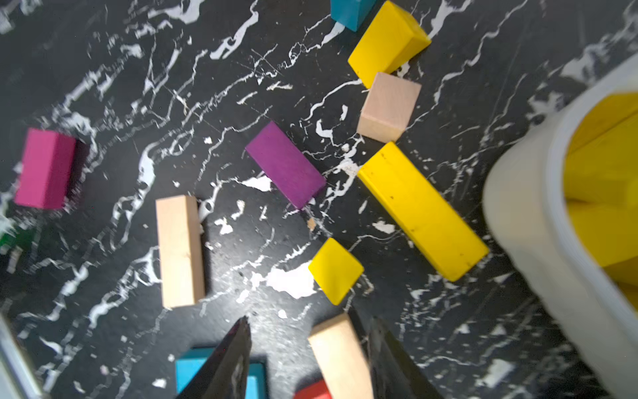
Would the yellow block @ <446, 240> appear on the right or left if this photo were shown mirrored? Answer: Left.
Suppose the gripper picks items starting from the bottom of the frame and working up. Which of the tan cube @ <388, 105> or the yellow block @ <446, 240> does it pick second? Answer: The tan cube.
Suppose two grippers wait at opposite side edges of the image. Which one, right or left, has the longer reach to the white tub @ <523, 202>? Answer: Left.
